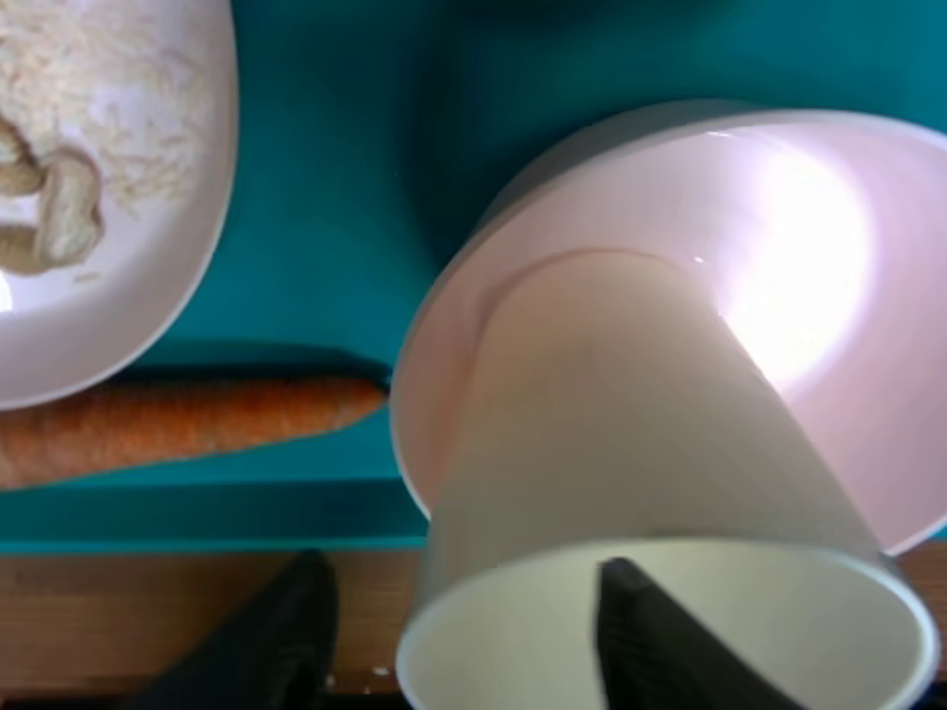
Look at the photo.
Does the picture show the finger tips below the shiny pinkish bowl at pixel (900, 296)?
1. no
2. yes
2
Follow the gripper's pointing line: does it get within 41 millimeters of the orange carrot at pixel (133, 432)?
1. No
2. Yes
1
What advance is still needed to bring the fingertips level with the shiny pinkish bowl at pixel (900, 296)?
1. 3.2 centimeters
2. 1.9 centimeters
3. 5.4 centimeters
3
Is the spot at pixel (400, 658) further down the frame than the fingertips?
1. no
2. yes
2
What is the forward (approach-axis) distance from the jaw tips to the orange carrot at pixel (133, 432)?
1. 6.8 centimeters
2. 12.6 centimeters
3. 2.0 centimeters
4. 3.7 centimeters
1
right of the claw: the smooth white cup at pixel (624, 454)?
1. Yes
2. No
1
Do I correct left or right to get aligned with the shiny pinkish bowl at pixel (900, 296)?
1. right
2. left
1
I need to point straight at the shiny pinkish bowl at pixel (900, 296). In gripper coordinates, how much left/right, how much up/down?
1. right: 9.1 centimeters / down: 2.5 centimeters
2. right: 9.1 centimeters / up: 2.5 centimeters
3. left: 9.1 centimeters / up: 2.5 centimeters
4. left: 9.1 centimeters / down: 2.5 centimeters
2
